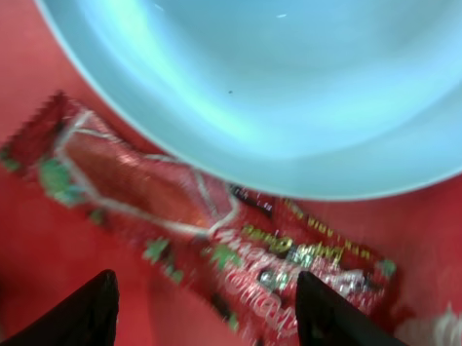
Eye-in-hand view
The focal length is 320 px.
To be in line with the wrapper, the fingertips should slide 0.01 meters to the right.
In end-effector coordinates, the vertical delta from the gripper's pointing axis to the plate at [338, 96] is 0.05 meters up.
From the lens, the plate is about 0.11 meters away.
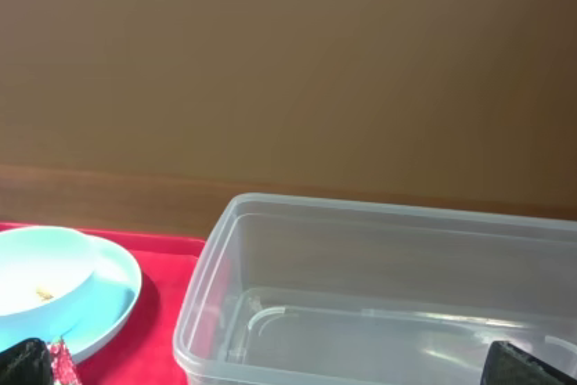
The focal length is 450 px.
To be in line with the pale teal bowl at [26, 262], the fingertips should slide 0.22 meters to the left.
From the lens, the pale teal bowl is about 0.40 meters away.
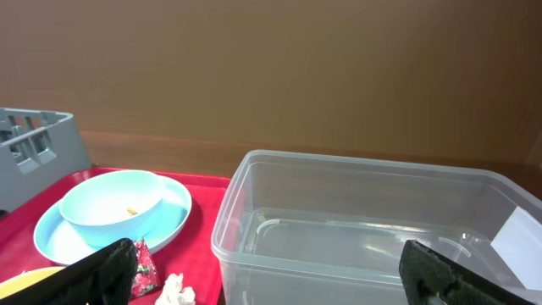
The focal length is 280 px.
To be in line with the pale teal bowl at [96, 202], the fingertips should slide 0.25 meters to the left.
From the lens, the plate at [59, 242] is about 0.33 meters away.
